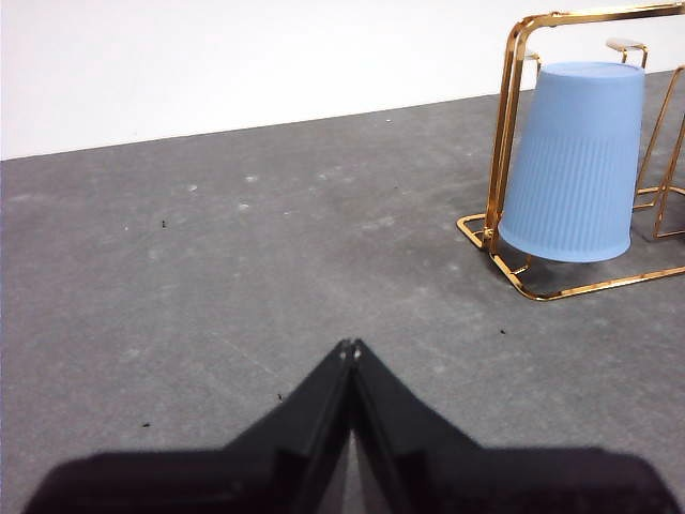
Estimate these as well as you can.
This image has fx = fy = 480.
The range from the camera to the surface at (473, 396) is 10 in.
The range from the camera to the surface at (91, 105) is 25 in.
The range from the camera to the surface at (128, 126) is 26 in.
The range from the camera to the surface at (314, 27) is 26 in.
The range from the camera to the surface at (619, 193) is 11 in.
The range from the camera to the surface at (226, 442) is 10 in.
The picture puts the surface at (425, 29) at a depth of 28 in.
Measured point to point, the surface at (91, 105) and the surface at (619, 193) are 25 in apart.
